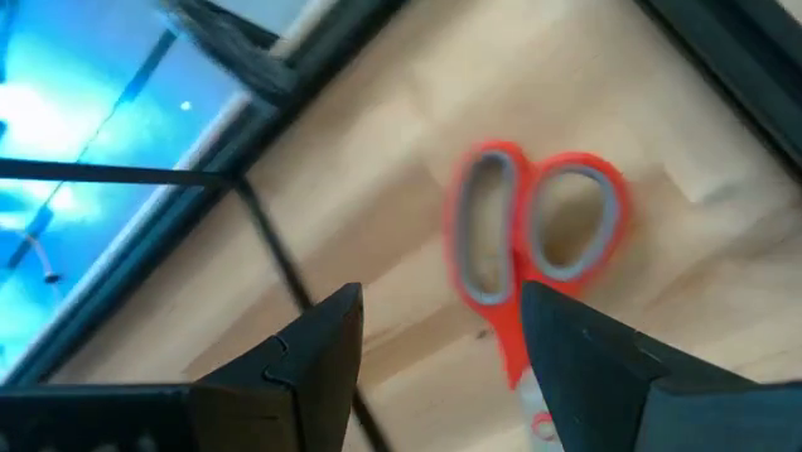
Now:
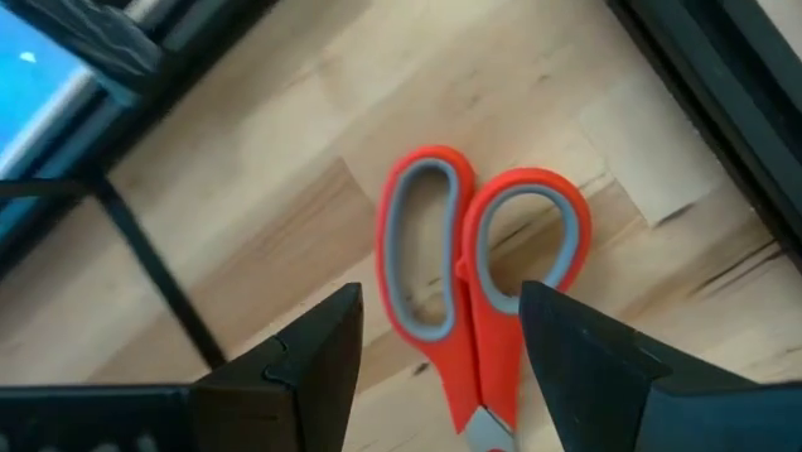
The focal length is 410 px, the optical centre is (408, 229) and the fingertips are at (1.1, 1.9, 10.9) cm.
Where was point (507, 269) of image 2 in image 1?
[559, 245]
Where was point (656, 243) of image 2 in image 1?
[697, 220]
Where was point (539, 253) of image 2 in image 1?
[588, 230]
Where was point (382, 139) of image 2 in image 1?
[454, 138]
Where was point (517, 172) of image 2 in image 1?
[564, 155]
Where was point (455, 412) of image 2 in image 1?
[511, 373]
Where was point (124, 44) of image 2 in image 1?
[267, 73]
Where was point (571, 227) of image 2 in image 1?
[612, 204]
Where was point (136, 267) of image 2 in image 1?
[263, 244]
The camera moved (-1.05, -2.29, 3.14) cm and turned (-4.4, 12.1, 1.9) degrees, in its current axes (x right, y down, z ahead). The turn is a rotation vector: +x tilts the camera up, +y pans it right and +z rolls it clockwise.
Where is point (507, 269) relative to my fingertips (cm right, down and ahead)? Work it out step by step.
Match in image 1: (559, 245)
Lens distortion: small
Without the rotation = (559, 245) rotated by (4.4, -12.1, -1.9) degrees = (466, 210)
Shift in y = 210 - 269 = -59 px
Pixels from centre = 210 - 229 = -19 px
Depth = (focal length * move down - pixels from centre * move ahead) / shift = (410 * (-2.29) - (-19) * 3.14) / (-59) = (-938.9 - (-59.66)) / (-59) = -879.24 / (-59) = 14.9 cm
Right of the camera = (x - centre x) * depth / focal length = (507 - 408) * 14.9 / 410 = 3.6 cm
Down from the camera = (y - centre y) * depth / focal length = (269 - 229) * 14.9 / 410 = 1.5 cm
From the fingertips = (right, down, depth) - fingertips = (3.6, 1.5, 14.9) - (1.1, 1.9, 10.9) = (2.5, -0.4, 4.0) cm
If I closed now, would that point be between the fingertips? no
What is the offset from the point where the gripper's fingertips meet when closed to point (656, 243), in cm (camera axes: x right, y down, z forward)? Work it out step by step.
Match in image 1: (697, 220)
Lens distortion: small
Without the rotation = (697, 220) rotated by (4.4, -12.1, -1.9) degrees = (583, 184)
Shift in x = 583 - 656 = -73 px
Pixels from centre = 583 - 408 = 175 px
Depth = (focal length * move right - pixels from centre * move ahead) / shift = (410 * (-1.05) - 175 * 3.14) / (-73) = (-430.5 - 549.5) / (-73) = -980 / (-73) = 13.4 cm
Right of the camera = (x - centre x) * depth / focal length = (656 - 408) * 13.4 / 410 = 8.1 cm
Down from the camera = (y - centre y) * depth / focal length = (243 - 229) * 13.4 / 410 = 0.5 cm
From the fingertips = (right, down, depth) - fingertips = (8.1, 0.5, 13.4) - (1.1, 1.9, 10.9) = (7.0, -1.4, 2.5) cm
If I closed now, would that point be between the fingertips? no
